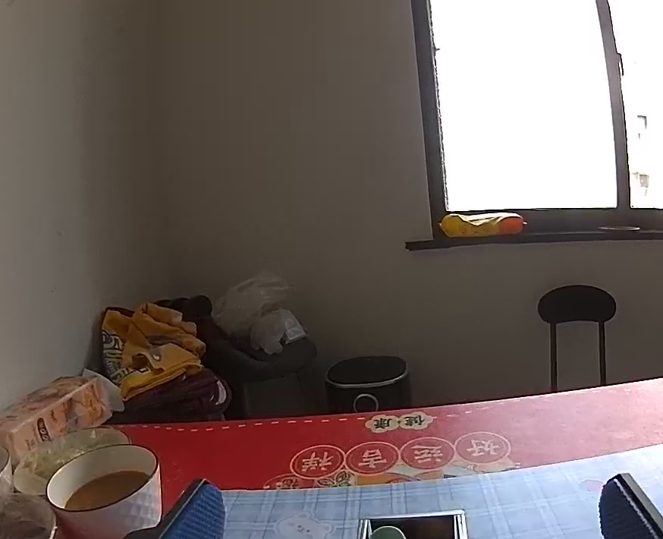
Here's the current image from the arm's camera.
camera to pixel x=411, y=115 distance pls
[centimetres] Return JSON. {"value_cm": 133.8}
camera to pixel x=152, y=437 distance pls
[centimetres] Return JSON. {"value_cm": 69.8}
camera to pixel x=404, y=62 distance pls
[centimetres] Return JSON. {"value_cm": 132.5}
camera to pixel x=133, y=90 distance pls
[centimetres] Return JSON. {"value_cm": 127.3}
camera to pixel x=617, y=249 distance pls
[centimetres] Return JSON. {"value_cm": 129.4}
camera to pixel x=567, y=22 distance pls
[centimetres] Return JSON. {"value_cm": 135.4}
